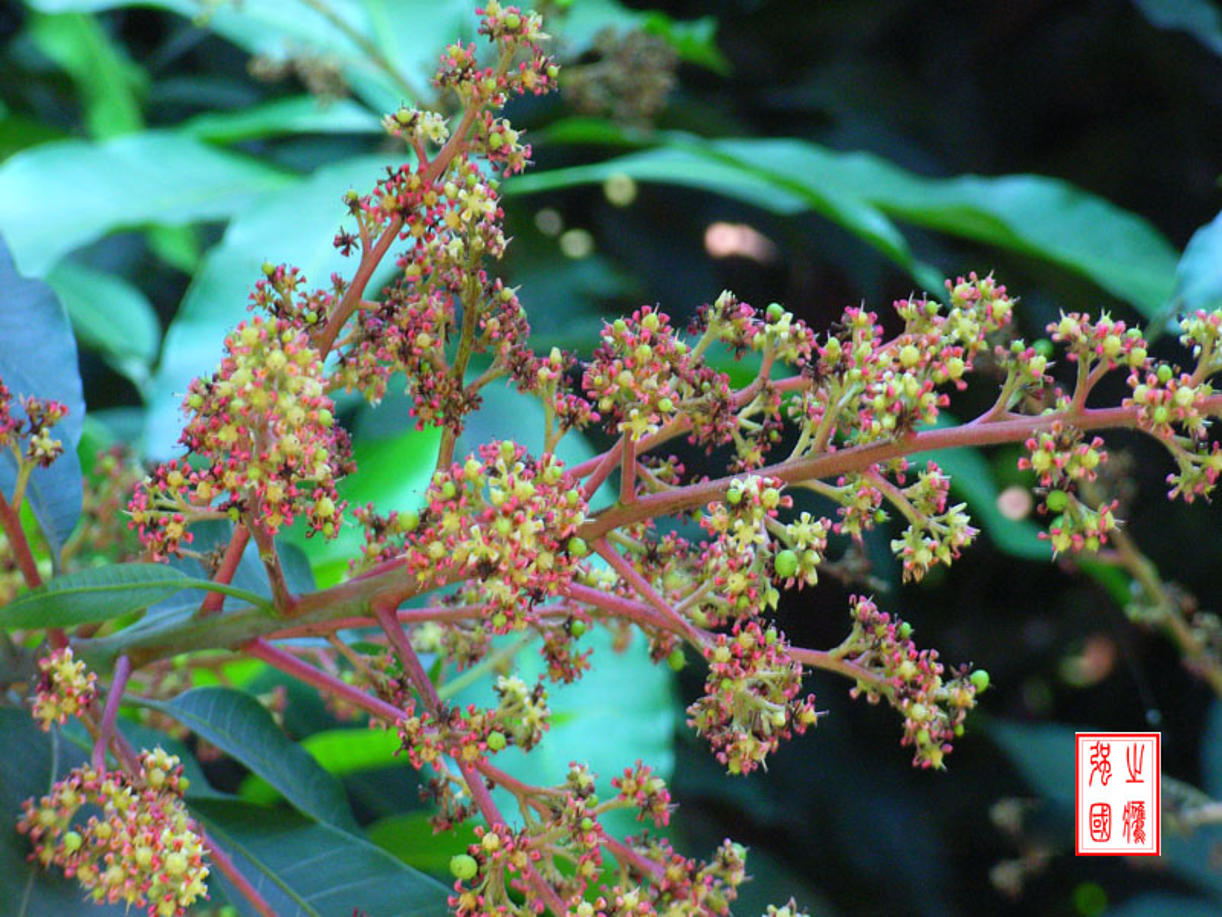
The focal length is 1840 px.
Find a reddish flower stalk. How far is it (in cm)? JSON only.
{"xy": [321, 680], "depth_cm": 36.9}
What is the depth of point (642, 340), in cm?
33.9
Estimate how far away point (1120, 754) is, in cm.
47.3
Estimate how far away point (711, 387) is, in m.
0.34
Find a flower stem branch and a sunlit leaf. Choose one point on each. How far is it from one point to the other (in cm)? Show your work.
Flower stem branch: at (110, 709), depth: about 35.2 cm
Sunlit leaf: at (260, 749), depth: about 40.6 cm
Gap in the image plane: about 2.4 cm
Depth gap = 40.6 - 35.2 = 5.4 cm
Total distance = sqrt(gap in the image plane^2 + depth gap^2) = sqrt(2.4^2 + 5.4^2) = 5.9 cm
